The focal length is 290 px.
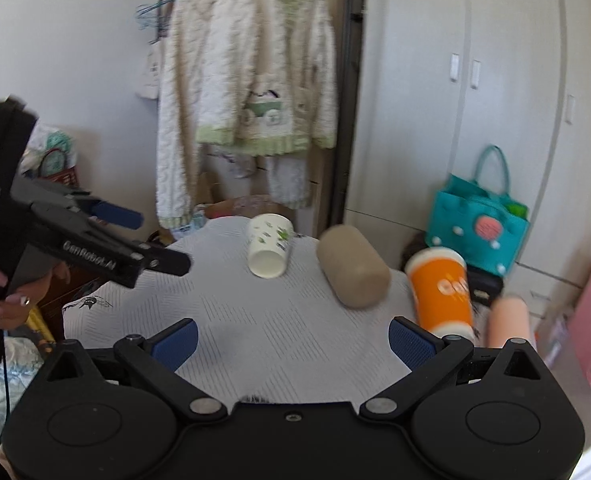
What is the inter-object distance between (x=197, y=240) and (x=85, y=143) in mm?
1073

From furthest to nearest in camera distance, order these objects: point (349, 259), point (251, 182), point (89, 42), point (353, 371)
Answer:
1. point (251, 182)
2. point (89, 42)
3. point (349, 259)
4. point (353, 371)

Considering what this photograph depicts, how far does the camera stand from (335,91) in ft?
3.06

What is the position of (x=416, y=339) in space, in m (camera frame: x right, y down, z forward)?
(0.047, 0.038, 0.103)

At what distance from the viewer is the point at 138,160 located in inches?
52.54

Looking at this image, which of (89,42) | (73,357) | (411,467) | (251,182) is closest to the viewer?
(411,467)

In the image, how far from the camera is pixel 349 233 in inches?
15.85

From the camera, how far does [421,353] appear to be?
9.7 centimetres

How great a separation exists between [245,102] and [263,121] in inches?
3.03

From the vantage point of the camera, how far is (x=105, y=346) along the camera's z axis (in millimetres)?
276

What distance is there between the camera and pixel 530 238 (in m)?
0.81

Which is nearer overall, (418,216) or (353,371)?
(353,371)

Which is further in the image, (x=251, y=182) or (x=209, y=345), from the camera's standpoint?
(x=251, y=182)

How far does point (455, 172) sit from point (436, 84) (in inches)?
11.95

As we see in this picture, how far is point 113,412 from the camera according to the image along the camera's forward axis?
0.05 m

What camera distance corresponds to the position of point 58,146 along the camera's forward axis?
85.3 cm

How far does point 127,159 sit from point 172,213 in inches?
23.00

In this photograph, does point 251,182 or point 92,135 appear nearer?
point 92,135

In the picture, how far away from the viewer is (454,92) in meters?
0.77

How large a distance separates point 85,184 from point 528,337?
1571mm

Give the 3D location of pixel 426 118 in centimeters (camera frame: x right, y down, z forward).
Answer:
(43.1, -40.6, 85.3)

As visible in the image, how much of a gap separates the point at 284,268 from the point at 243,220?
175 millimetres

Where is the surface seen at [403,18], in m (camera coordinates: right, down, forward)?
(0.359, -0.738, 0.730)
